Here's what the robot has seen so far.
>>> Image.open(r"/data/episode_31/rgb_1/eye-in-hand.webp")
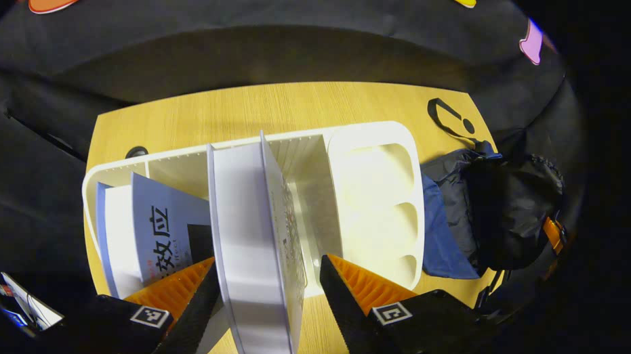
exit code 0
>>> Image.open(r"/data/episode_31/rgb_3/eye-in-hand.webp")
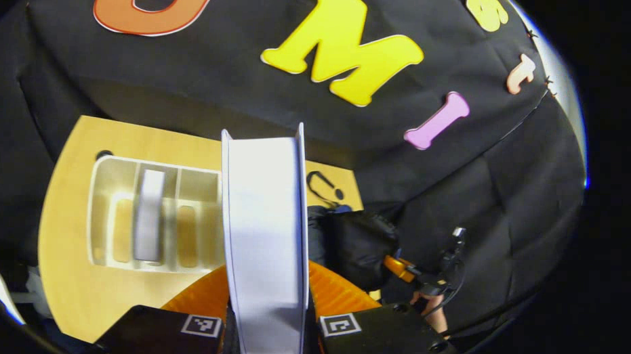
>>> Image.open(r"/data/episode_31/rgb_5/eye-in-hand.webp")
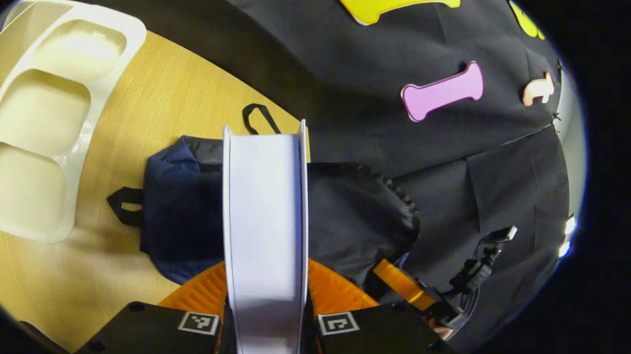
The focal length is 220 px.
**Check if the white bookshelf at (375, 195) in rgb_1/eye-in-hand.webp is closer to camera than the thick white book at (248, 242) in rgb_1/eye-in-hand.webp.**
No.

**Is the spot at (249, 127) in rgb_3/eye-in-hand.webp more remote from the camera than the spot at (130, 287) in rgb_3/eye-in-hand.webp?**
Yes.

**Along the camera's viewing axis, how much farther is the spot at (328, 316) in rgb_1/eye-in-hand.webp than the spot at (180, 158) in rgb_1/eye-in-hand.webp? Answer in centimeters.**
About 13.7 centimetres.

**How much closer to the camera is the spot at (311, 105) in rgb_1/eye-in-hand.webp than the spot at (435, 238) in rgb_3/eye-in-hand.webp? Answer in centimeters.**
66.1 centimetres.

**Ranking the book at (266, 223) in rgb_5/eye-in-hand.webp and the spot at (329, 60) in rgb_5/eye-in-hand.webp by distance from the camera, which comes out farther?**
The spot at (329, 60) in rgb_5/eye-in-hand.webp.

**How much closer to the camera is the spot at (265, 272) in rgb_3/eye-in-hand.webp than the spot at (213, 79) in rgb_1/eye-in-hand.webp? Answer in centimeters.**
25.5 centimetres.

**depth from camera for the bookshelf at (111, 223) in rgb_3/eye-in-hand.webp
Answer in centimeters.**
About 31.0 centimetres.

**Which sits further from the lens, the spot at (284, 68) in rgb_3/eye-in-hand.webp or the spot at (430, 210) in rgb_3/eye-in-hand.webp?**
The spot at (430, 210) in rgb_3/eye-in-hand.webp.

